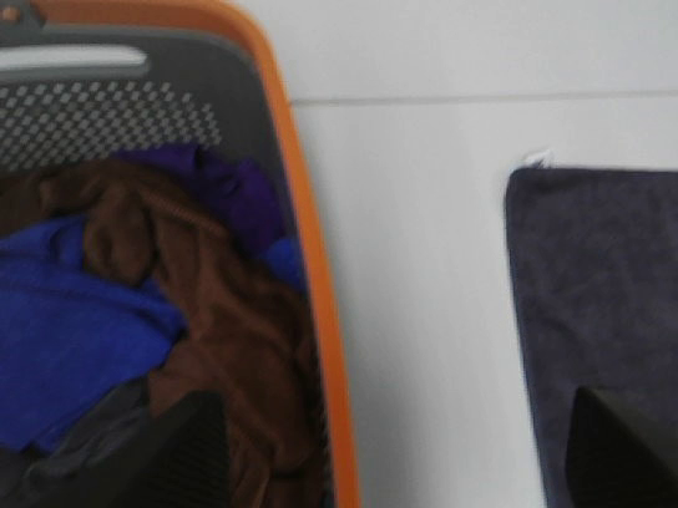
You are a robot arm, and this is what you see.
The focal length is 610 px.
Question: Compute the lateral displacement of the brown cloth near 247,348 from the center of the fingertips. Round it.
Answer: 9 centimetres to the left to line up with the brown cloth near 247,348.

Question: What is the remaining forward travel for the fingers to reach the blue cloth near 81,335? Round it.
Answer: Close to 24 centimetres.

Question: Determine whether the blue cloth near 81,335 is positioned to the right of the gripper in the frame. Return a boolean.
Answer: false

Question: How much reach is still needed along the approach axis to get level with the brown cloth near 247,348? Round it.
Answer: Estimated 24 centimetres.

